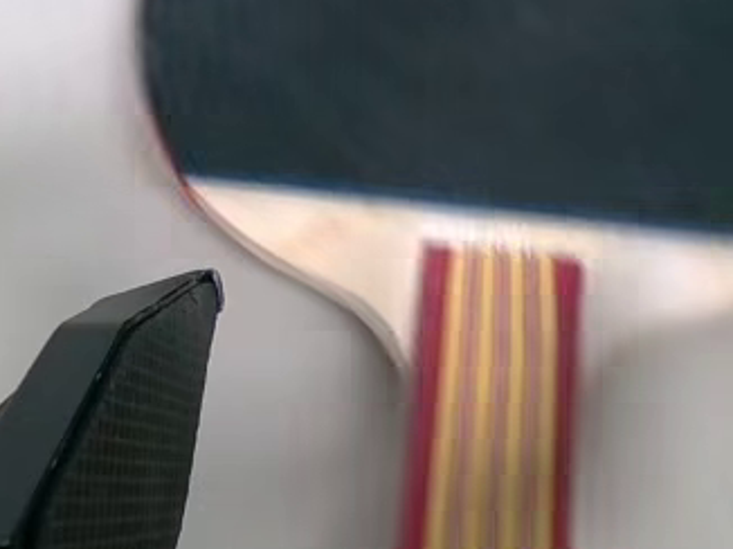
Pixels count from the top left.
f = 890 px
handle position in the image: (491, 448)
